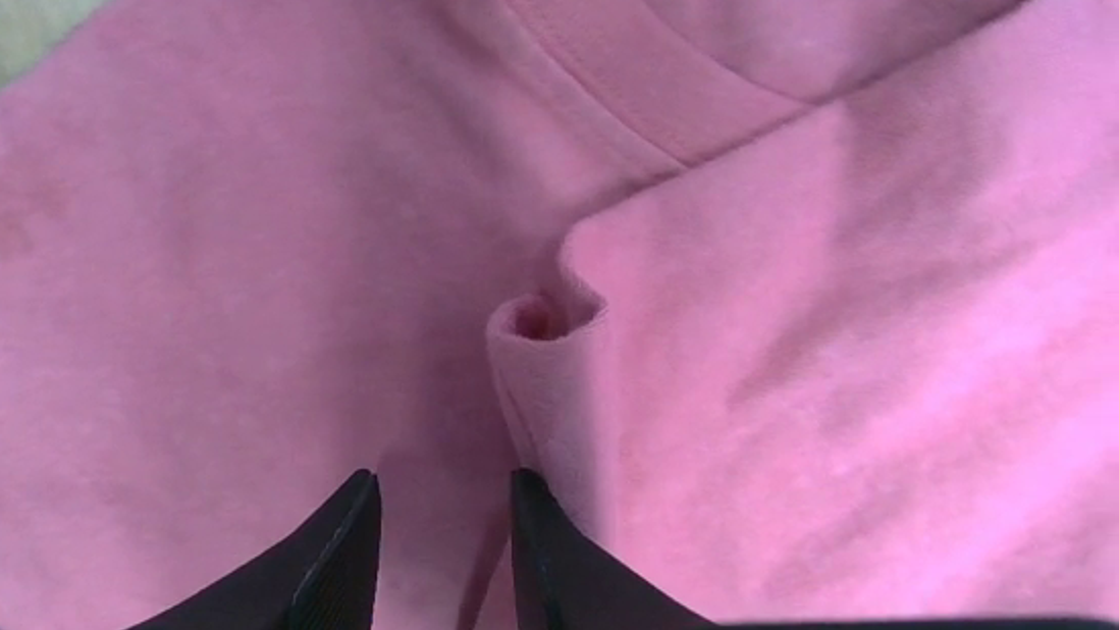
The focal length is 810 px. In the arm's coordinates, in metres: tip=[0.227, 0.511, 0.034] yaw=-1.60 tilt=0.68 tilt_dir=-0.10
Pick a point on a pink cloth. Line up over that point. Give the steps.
Pink cloth: pixel (192, 280)
Spot straight below the gripper: (442, 474)
Gap right in the image: about -0.045 m
Gap up in the image: about 0.039 m
Image right, in the arm's axes = (cos(yaw), sin(yaw)) = (cos(-1.60), sin(-1.60)) = (-0.029, -1.000)
Image up, in the arm's axes = (-sin(yaw), cos(yaw)) = (1.000, -0.029)
Move = gap right * image right + gap up * image up = -0.045 * (-0.029, -1.000) + 0.039 * (1.000, -0.029) = (0.040, 0.044) m
Goal = tip + move = (0.227, 0.511) + (0.040, 0.044) = (0.267, 0.555) m
Distance to move = sqrt(0.040^2 + 0.044^2) = 0.059 m
Already lined up (within 0.02 m)? 0.059 >= 0.02, so no
